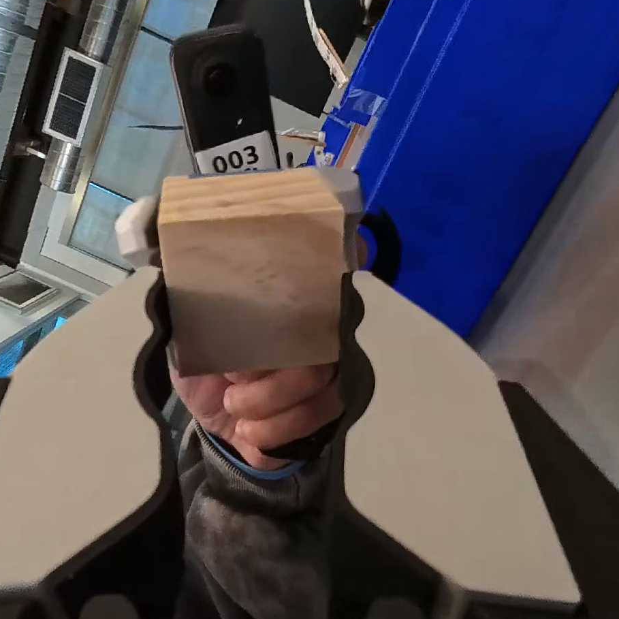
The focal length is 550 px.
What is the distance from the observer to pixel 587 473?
80mm

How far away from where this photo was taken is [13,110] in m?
3.38

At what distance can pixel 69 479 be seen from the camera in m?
0.07

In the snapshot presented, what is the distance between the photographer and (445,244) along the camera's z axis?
359 millimetres

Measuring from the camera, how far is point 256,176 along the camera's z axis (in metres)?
0.14

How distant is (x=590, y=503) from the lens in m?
0.08

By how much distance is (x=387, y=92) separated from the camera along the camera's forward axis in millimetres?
943

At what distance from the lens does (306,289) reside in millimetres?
124

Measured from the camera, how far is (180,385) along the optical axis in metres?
0.27
